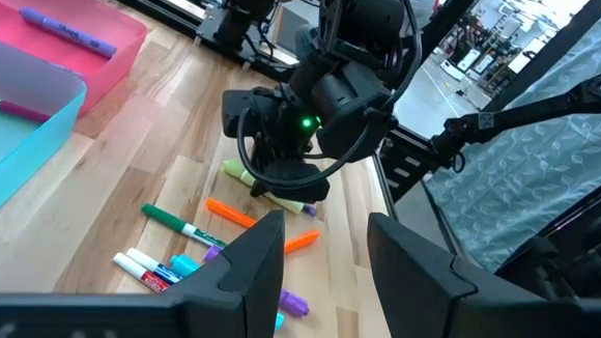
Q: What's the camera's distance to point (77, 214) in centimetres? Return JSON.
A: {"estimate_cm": 31.0}
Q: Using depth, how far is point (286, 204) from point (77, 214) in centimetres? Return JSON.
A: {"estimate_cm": 24.3}
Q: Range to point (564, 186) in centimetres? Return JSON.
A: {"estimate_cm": 187.0}
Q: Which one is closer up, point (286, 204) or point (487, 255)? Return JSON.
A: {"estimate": "point (286, 204)"}
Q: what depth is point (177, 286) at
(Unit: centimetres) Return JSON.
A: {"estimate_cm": 6.0}
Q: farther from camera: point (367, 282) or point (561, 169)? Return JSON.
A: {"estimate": "point (561, 169)"}
